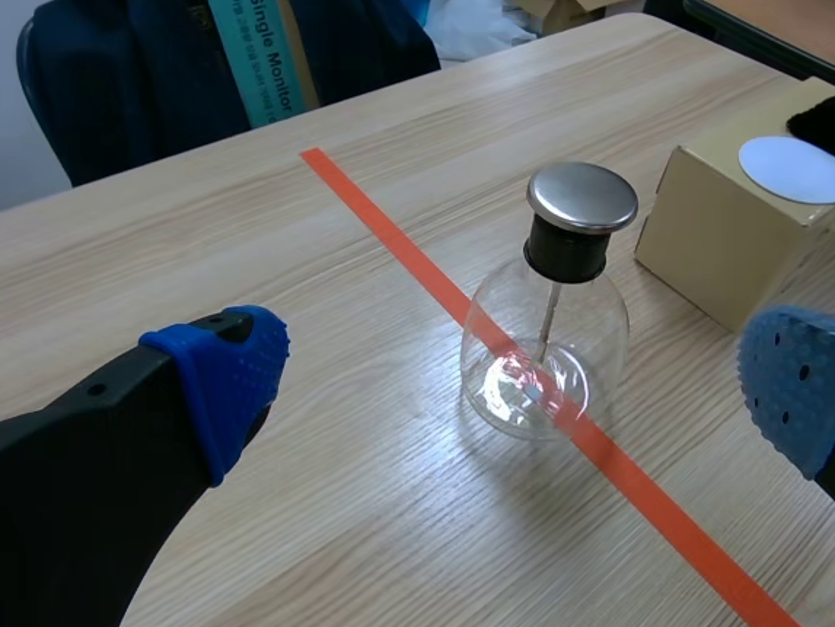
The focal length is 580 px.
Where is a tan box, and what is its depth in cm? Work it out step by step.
Location: (722, 238)
Edge pixels: (695, 139), (814, 238)
Size in the image = sqrt((814 - 695)^2 + (238 - 139)^2) = 155 px
Physical size: about 9.5 cm
Distance from the camera = focal length * physical size / size in the image = 580 * 9.5 / 155 = 35.5 cm
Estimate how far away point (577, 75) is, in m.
0.638
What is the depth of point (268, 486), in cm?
31.8
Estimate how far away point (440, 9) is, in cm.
229.3
